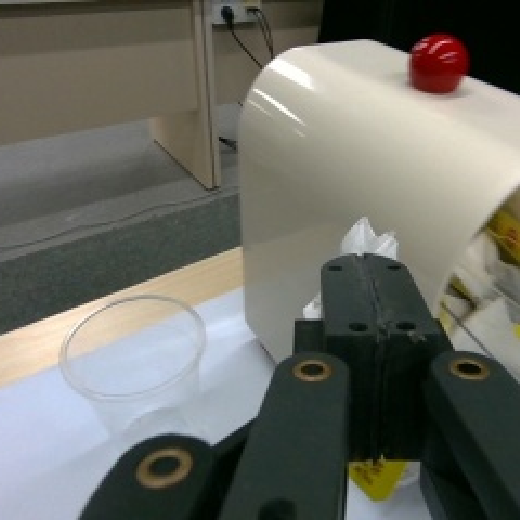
If the cup were pushed directly toward the centre of the photo, which way would it move in the image, left or right? Right
Where would you grab the cup, its left or right side, to pull it out toward the nearest side edge of the image? Left
If the picture were mirrored top-to-bottom, would the cup then sit nearer the top edge than the red knob? Yes
To move the red knob closer to the middle of the picture, which way would it have to go, left or right? Left
To crop the red knob out of the photo while keeping the cup, which edge should you trim from: bottom or top? Top
